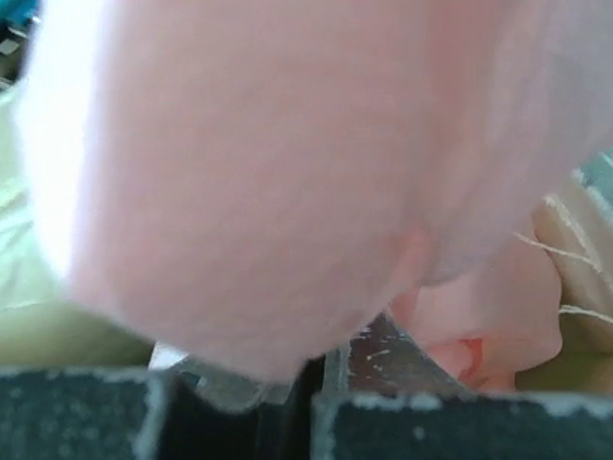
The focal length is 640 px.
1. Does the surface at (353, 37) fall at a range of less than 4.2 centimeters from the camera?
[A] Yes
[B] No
B
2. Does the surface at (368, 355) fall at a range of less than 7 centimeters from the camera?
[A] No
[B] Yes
A
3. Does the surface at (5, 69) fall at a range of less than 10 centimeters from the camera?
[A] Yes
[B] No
B
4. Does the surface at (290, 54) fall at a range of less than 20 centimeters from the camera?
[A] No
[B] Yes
B
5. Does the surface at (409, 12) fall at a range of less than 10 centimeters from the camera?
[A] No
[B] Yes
B
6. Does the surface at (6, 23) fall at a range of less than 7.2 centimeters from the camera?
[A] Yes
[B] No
B
